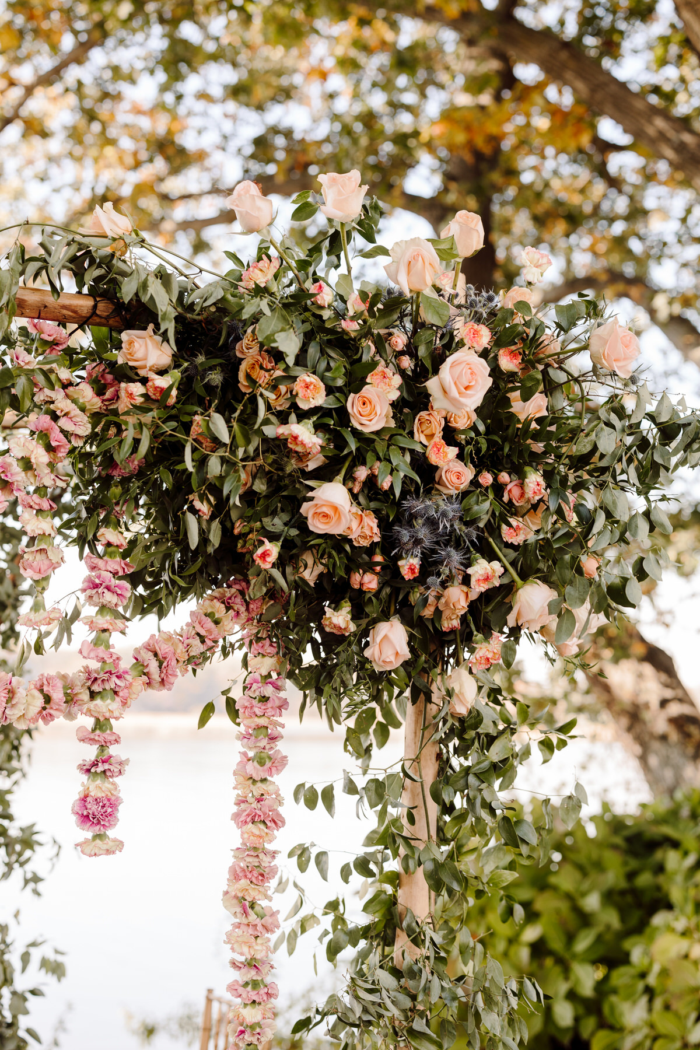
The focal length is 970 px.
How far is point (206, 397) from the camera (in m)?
1.966
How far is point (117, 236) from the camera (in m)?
1.885
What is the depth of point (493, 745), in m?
2.172
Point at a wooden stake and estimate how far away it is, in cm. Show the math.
Location: (421, 814)
Opposite edges: (402, 967), (423, 694)
Span in the image = sqrt((423 - 402)**2 + (967 - 694)**2) = 274 px
True span ~ 63.9 cm
Depth = focal length * true span / span in the image = 970 * 63.9 / 274 = 226.2 cm
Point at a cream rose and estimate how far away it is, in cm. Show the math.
Location: (459, 382)
Opposite edges: (436, 408), (483, 359)
Span in the image = sqrt((483 - 436)**2 + (408 - 359)**2) = 68 px
True span ~ 13.5 cm
Depth = focal length * true span / span in the image = 970 * 13.5 / 68 = 192.6 cm
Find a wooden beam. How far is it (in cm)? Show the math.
Location: (68, 308)
Opposite edges: (17, 300), (122, 316)
Span in the image = sqrt((122 - 17)**2 + (316 - 300)**2) = 106 px
True span ~ 21.0 cm
Depth = focal length * true span / span in the image = 970 * 21.0 / 106 = 192.2 cm
